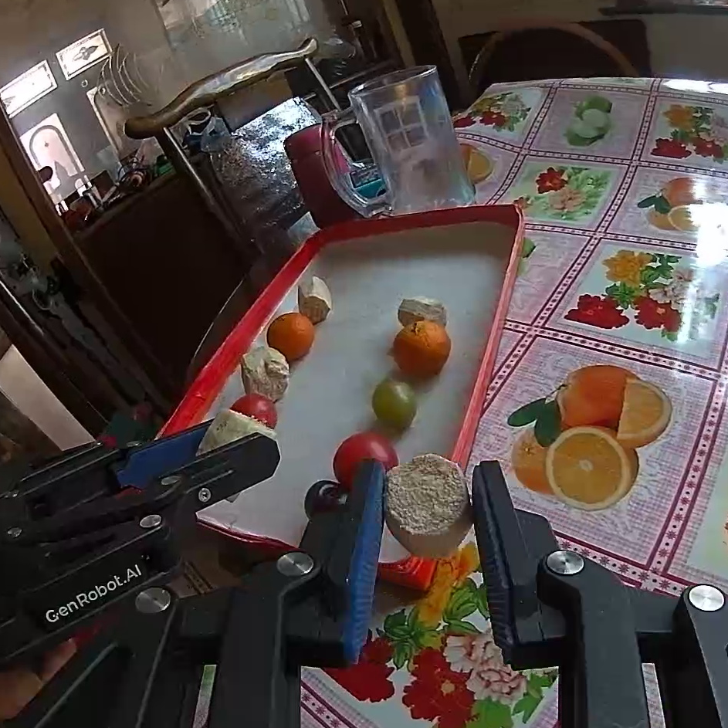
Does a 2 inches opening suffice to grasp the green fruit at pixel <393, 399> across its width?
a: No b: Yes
b
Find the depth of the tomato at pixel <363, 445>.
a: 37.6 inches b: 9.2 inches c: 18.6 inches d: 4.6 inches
b
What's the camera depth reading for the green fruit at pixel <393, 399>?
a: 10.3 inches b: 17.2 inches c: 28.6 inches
a
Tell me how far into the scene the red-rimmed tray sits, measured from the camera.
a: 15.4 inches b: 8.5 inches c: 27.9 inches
a
